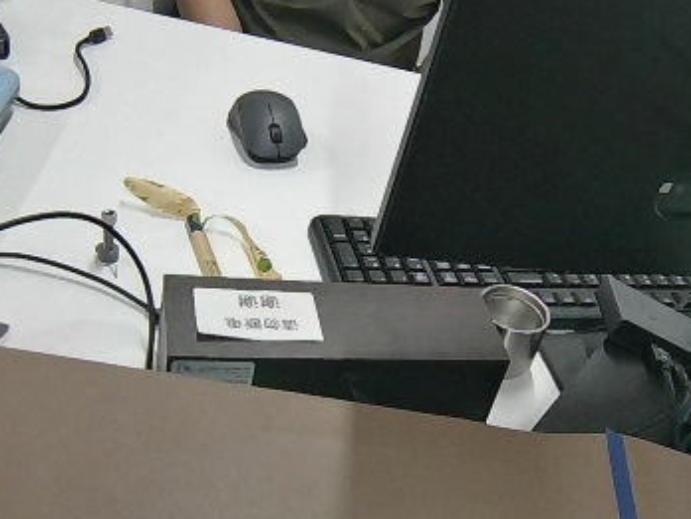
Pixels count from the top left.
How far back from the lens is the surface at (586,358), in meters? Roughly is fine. The depth is 0.73 m.
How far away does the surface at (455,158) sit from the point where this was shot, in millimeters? I'd estimate 532 mm.
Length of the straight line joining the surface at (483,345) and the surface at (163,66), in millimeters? About 542 mm, straight-line.
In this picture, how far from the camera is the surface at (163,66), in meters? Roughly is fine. I'd estimate 1.00 m.
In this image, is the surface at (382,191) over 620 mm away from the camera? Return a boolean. True
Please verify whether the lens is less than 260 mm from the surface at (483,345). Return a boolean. False
